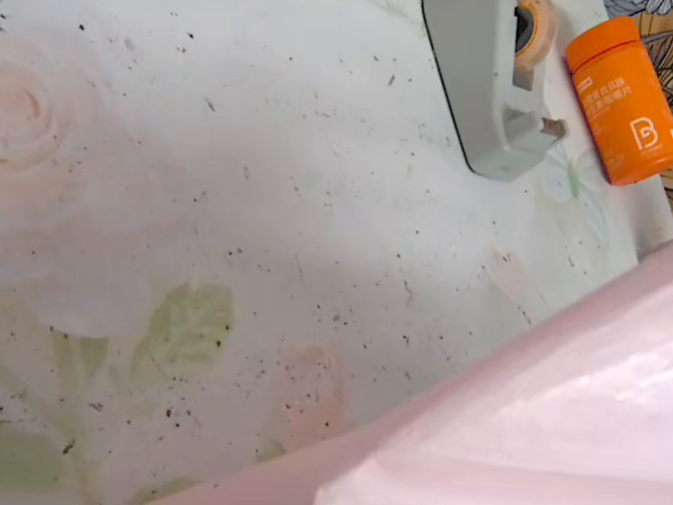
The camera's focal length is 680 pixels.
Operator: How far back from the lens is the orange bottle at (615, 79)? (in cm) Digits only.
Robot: 49.8
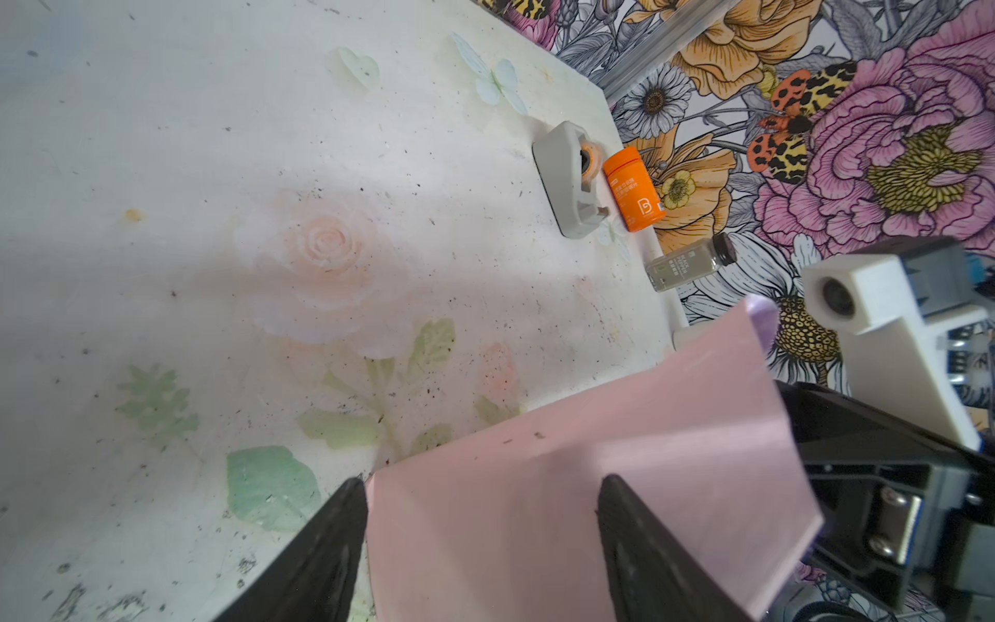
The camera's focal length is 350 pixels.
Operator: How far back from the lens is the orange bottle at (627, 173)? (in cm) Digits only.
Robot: 51.0
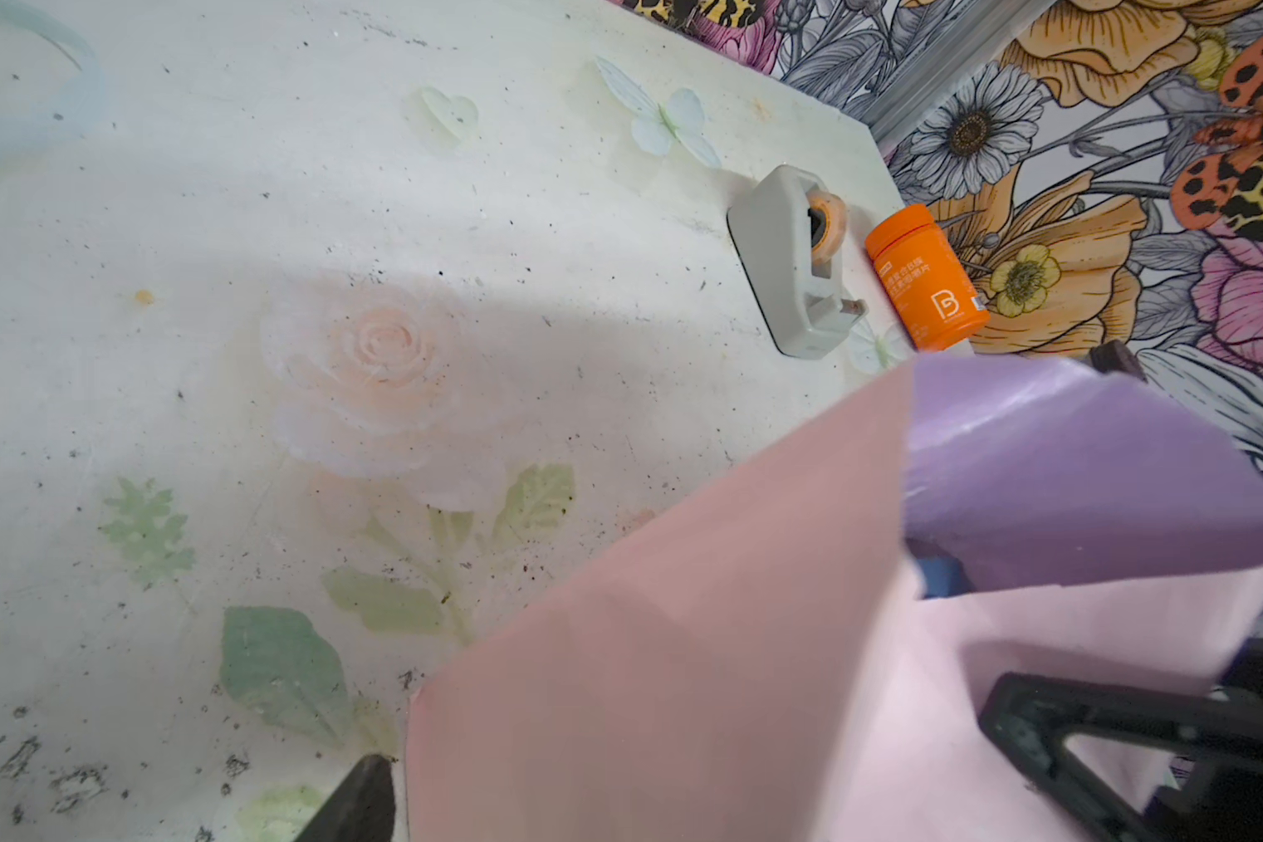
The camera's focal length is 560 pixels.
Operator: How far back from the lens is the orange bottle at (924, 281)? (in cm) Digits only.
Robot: 46.0
